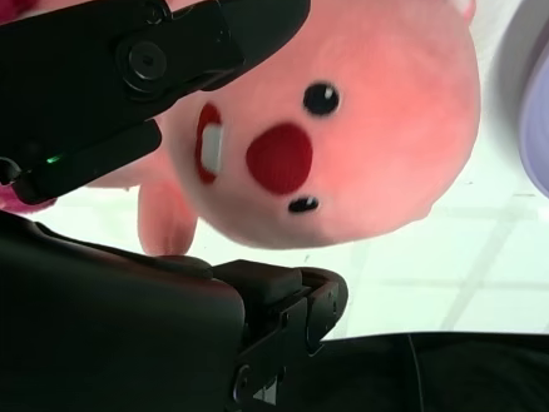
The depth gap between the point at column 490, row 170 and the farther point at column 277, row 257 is six centimetres.
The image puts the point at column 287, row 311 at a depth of eleven centimetres.
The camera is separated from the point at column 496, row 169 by thirty-one centimetres.
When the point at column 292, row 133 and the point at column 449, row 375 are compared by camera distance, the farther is the point at column 449, row 375.
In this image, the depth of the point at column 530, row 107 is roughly twenty-four centimetres.
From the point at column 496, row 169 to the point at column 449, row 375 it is fifty-five centimetres.
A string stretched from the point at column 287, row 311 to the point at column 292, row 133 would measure five centimetres.
